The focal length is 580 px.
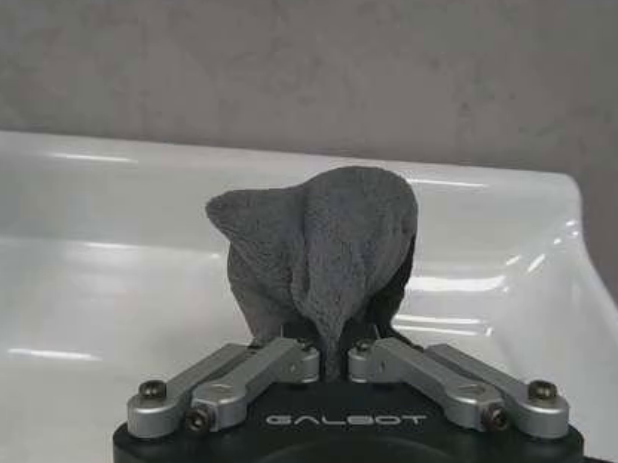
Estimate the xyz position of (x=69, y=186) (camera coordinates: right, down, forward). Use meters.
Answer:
(-0.156, -0.029, 0.370)

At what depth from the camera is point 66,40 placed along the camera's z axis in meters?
0.325

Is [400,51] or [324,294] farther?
[400,51]

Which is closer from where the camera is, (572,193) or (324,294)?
(324,294)

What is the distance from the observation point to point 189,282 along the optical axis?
0.377m

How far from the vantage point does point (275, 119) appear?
1.217 ft

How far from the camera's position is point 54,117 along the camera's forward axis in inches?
14.20

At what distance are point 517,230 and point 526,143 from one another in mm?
62

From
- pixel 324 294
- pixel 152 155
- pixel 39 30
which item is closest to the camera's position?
pixel 324 294

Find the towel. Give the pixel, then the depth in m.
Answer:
(317, 247), 0.187 m

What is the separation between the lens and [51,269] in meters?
0.370

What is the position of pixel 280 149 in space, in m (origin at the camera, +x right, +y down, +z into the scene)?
(-0.020, -0.055, 0.386)

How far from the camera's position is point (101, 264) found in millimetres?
378

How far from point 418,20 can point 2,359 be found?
1.008 feet

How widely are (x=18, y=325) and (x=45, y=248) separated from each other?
6.5 centimetres

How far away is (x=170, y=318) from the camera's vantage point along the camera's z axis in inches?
13.96

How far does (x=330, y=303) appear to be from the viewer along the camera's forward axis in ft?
0.585
